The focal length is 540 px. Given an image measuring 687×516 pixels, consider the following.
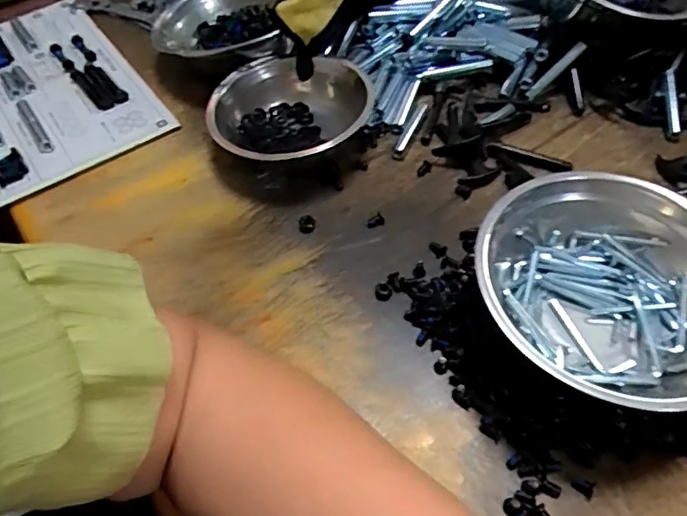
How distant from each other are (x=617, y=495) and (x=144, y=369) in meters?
0.375

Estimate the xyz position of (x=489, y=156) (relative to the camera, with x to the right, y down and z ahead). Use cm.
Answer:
(16.8, -11.7, 61.6)

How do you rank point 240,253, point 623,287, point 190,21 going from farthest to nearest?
point 190,21, point 240,253, point 623,287

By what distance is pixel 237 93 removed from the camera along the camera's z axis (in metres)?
0.645

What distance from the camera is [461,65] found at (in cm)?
68.4

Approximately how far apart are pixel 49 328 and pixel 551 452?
1.250ft

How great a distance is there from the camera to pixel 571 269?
478mm

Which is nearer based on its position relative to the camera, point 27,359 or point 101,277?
point 27,359

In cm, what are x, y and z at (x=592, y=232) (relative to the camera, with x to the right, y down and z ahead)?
(22.9, -2.4, 48.9)

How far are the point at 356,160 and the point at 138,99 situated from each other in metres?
0.295

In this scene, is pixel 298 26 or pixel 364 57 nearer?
pixel 298 26

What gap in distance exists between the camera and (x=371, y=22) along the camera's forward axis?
734 millimetres

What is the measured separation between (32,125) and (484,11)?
59.8cm

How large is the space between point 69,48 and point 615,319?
0.756 metres

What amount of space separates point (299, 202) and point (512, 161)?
25.0 centimetres

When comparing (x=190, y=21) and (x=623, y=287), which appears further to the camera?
(x=190, y=21)

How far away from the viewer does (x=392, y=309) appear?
20.41 inches

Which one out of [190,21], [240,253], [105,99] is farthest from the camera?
[190,21]

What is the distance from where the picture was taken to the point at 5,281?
19.8cm

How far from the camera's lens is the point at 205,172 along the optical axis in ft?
2.051

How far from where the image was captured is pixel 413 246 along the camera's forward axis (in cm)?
55.1

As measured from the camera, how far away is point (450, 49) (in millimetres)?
718

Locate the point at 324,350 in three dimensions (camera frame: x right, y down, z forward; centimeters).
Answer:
(-1.8, 8.6, 49.6)
